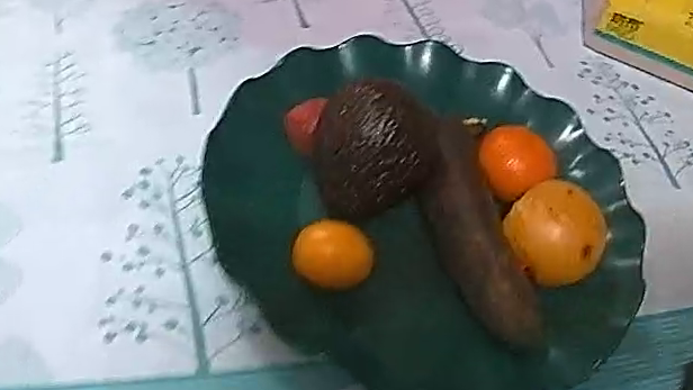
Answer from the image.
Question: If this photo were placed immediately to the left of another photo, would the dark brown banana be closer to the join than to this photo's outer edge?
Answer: yes

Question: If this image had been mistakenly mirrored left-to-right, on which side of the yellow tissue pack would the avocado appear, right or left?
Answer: right

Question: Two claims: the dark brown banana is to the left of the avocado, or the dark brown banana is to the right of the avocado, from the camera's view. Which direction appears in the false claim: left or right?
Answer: left

